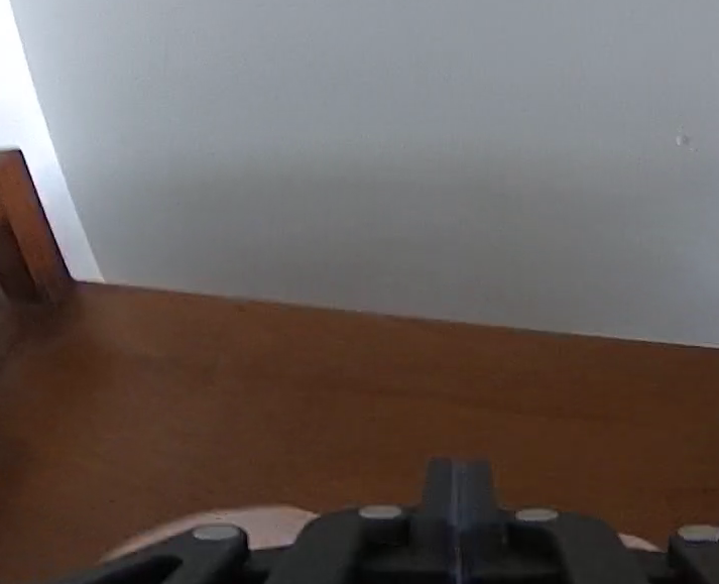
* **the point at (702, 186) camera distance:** 15.2 inches
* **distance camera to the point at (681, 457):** 11.4 inches
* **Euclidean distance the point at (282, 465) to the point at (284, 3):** 9.9 inches
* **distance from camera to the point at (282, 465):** 12.6 inches
